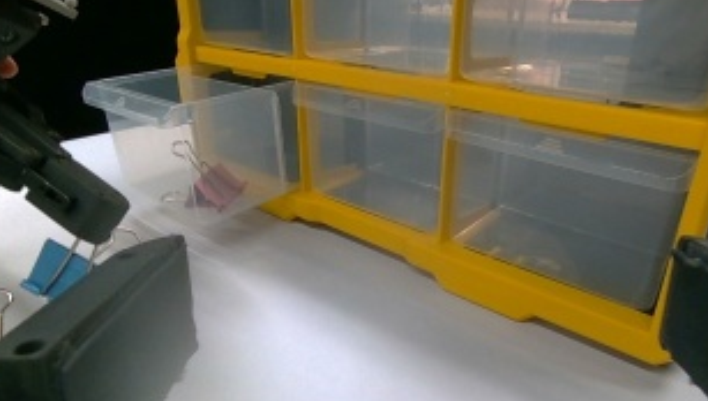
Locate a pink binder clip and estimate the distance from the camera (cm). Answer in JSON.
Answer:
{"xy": [220, 190], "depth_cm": 32.4}

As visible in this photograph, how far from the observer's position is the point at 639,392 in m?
0.213

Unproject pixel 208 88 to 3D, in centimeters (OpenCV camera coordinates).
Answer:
(-10.7, -8.2, 37.9)

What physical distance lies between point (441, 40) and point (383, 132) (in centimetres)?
6.9

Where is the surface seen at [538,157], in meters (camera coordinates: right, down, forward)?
(0.086, -0.020, 0.229)

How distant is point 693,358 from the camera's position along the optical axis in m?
0.074

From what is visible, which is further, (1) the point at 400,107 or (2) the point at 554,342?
(1) the point at 400,107

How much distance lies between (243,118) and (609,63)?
21.0 cm

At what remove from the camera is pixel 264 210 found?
0.395m

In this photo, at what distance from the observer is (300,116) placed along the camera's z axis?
0.345 meters

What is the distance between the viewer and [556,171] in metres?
0.239

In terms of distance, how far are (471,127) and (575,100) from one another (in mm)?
52

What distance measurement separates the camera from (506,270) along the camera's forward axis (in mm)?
267

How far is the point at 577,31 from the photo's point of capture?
213 mm

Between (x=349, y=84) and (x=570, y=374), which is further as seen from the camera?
(x=349, y=84)

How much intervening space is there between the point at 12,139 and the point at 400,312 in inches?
8.10

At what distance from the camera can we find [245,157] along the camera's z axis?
0.330 meters

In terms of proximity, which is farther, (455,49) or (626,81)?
(455,49)
